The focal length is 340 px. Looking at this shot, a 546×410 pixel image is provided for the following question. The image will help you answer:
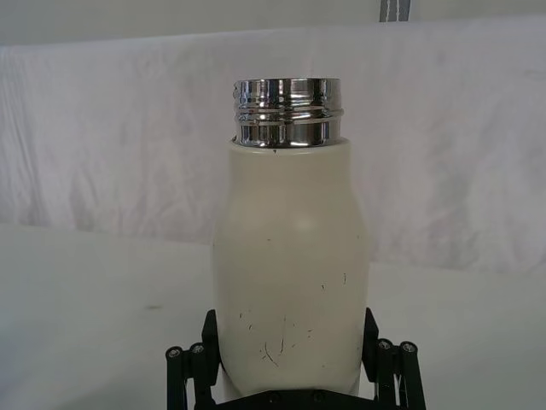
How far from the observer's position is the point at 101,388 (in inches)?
10.58

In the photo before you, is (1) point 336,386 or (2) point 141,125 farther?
(2) point 141,125

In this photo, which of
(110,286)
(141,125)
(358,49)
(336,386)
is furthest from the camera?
(141,125)

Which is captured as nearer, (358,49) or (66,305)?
(66,305)

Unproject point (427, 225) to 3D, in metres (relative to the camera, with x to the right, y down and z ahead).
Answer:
(0.224, 0.022, 0.493)

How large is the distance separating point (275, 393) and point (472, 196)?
0.444 meters

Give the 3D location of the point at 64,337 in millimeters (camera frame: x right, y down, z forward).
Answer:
(-207, 125, 326)

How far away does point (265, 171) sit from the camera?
0.119 meters

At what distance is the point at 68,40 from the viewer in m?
0.806

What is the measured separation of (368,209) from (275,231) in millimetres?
410

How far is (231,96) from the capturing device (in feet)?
1.634

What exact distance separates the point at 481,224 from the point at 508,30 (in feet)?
0.817

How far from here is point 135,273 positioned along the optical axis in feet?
1.448

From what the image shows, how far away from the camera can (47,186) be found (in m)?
0.645

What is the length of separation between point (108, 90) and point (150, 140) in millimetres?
106

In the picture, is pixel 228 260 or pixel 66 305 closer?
pixel 228 260

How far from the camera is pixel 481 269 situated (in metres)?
0.497

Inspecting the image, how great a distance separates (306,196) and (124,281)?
37.8 centimetres

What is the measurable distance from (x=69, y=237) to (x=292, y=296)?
22.30 inches

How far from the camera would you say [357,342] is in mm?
145

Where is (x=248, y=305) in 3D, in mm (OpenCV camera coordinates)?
(-11, 37, 131)

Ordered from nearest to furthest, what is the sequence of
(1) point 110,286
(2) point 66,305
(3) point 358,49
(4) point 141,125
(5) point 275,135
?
(5) point 275,135, (2) point 66,305, (1) point 110,286, (3) point 358,49, (4) point 141,125

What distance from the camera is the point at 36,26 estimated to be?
81.7 centimetres
